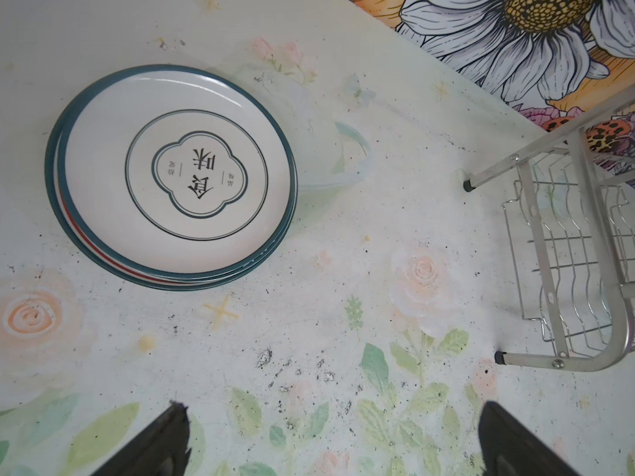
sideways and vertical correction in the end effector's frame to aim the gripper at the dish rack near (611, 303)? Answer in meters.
You'd move 0.258 m to the right and 0.075 m down.
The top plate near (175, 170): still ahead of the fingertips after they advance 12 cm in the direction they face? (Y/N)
Y
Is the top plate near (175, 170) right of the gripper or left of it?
Hmm, left.
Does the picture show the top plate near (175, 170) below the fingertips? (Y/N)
N.
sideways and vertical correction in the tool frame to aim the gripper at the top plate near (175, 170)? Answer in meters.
The sideways and vertical offset from the gripper's axis to the top plate near (175, 170) is 0.135 m to the left and 0.033 m up.
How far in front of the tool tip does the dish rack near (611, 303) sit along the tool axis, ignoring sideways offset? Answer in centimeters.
I'd say 16.1 cm.
